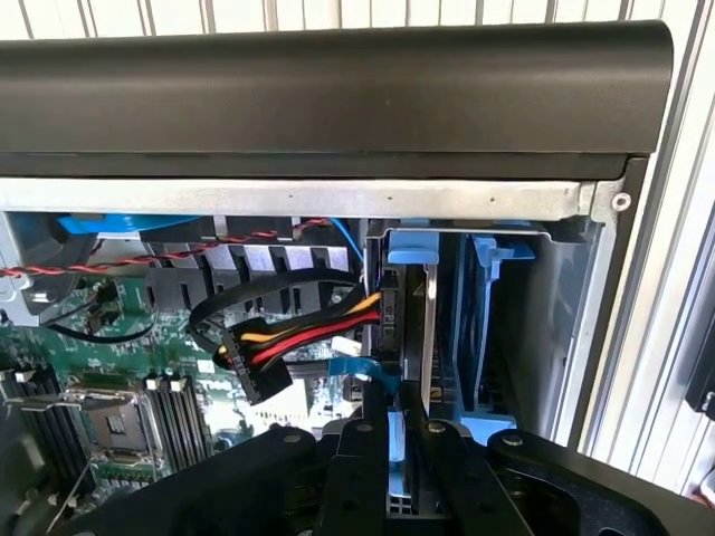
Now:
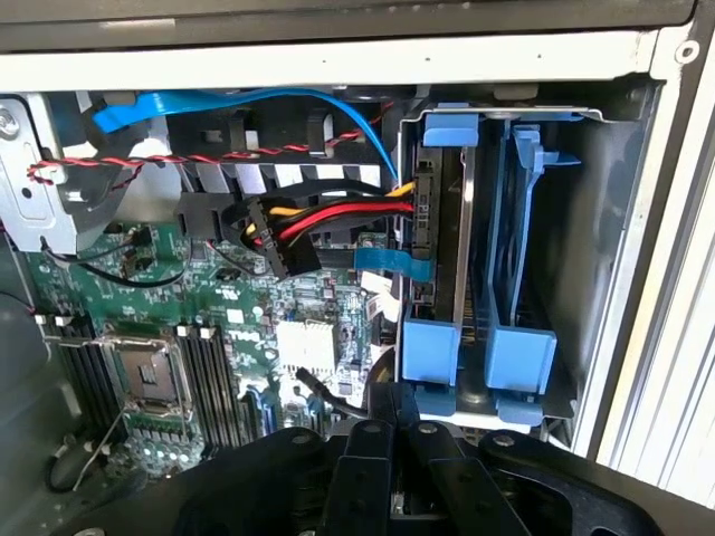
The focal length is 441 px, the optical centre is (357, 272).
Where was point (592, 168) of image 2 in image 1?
[545, 262]
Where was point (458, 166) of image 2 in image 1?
[421, 274]
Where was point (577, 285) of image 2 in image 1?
[534, 364]
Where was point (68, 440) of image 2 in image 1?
[31, 495]
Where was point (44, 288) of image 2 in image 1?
[2, 342]
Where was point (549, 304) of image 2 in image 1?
[510, 369]
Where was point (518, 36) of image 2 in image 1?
[473, 182]
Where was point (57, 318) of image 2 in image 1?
[17, 374]
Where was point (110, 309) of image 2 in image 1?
[74, 362]
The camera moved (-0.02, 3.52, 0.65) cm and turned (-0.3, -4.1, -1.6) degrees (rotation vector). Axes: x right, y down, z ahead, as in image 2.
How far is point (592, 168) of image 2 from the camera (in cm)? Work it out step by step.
Match in image 1: (545, 262)
Lens distortion: small
With the camera's turn undone = (545, 262) rotated by (0.3, 4.1, 1.6) degrees = (584, 265)
Disparity in y = 265 - 168 = 97 px
Pixels from centre = 265 - 272 = -7 px
Depth = (focal length × move down - pixels from centre × move ahead) / disparity = (441 × 3.52 - (-7) × 0.65) / 97 = (1552.32 - (-4.55)) / 97 = 1556.87 / 97 = 16.1 cm
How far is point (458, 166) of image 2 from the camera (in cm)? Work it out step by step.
Match in image 1: (421, 274)
Lens distortion: small
With the camera's turn undone = (421, 274) rotated by (0.3, 4.1, 1.6) degrees = (454, 274)
Disparity in y = 274 - 166 = 108 px
Pixels from centre = 274 - 272 = 2 px
Depth = (focal length × move down - pixels from centre × move ahead) / disparity = (441 × 3.52 - 2 × 0.65) / 108 = (1552.32 - 1.3) / 108 = 1551.02 / 108 = 14.4 cm
